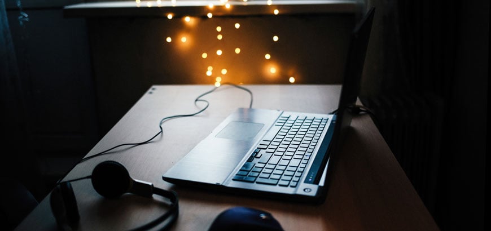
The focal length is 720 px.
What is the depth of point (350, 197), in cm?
117.9
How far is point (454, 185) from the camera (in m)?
1.925
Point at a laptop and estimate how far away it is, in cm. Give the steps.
Position in the image: (276, 145)
Endpoints: (176, 183), (359, 89)
Apparent span = √((359 - 176)² + (183 - 89)²) = 206 px
Actual span ≈ 36.7 cm
Depth = focal length × actual span / apparent span = 720 × 36.7 / 206 = 128.3 cm
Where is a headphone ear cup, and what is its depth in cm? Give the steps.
Position in the image: (110, 179)
Endpoints: (92, 171), (130, 187)
Apparent span = √((130 - 92)² + (187 - 171)²) = 41 px
Actual span ≈ 6.9 cm
Depth = focal length × actual span / apparent span = 720 × 6.9 / 41 = 121.2 cm
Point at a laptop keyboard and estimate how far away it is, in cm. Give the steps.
Position in the image: (284, 151)
Endpoints: (249, 182), (327, 118)
Apparent span = √((327 - 249)² + (182 - 118)²) = 101 px
Actual span ≈ 18.4 cm
Depth = focal length × actual span / apparent span = 720 × 18.4 / 101 = 131.2 cm
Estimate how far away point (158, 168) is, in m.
1.313
